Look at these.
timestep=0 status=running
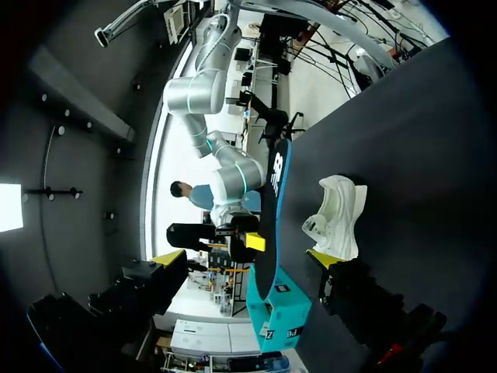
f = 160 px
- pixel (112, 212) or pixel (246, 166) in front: Pixel (246, 166).
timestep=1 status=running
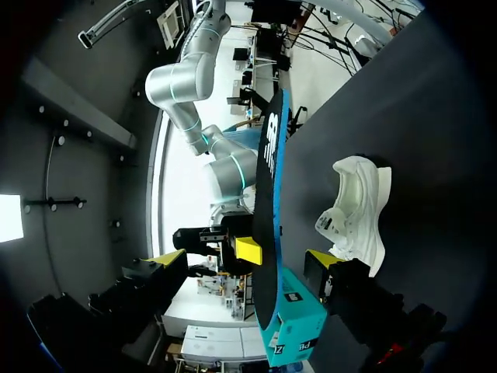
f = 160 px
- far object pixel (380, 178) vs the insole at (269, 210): Pixel (380, 178).
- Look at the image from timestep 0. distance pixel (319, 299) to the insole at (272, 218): 0.45 m.
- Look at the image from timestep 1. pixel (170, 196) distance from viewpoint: 3.14 m.
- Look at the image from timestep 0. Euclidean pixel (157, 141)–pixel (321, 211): 3.24 m.
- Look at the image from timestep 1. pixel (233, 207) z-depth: 0.36 m.
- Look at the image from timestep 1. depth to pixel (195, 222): 3.16 m.
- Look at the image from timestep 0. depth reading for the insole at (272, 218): 0.22 m.
